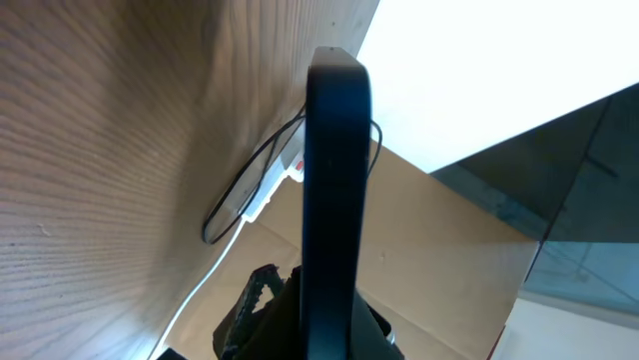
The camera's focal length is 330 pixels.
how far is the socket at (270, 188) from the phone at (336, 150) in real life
50 cm
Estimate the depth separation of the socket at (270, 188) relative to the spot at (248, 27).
36 cm
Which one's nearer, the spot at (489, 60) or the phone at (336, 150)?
The phone at (336, 150)
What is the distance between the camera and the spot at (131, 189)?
18 cm
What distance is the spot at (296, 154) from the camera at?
55 cm
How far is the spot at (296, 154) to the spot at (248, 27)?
37 cm
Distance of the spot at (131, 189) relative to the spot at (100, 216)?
2 cm
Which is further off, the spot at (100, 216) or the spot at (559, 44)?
The spot at (559, 44)
